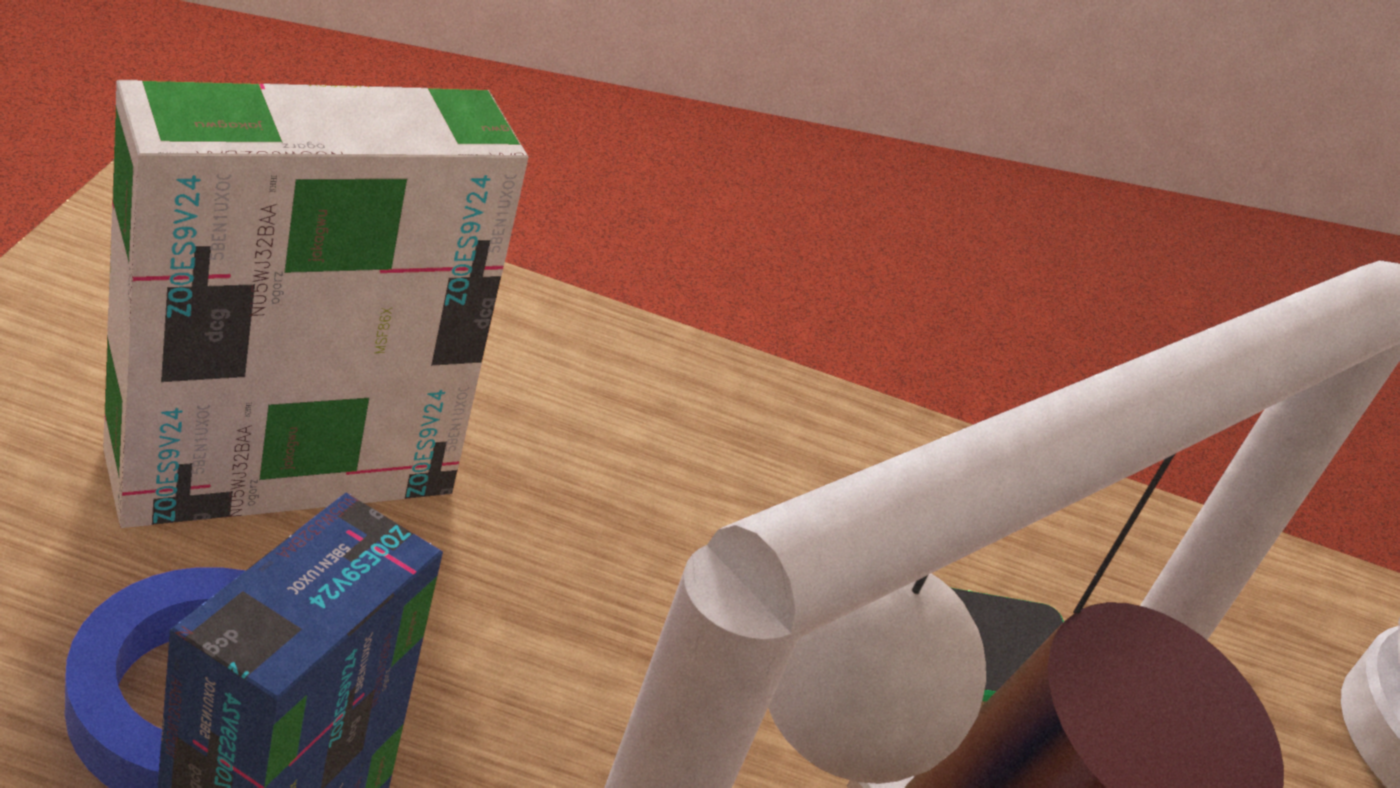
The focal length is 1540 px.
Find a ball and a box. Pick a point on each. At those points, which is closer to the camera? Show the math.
Ball: at (884, 686), depth: about 36.2 cm
Box: at (298, 292), depth: about 67.7 cm
Compare the depths: 36.2 < 67.7
Closer: ball
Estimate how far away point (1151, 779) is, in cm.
44.5
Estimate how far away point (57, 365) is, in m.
0.800
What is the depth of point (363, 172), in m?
0.649
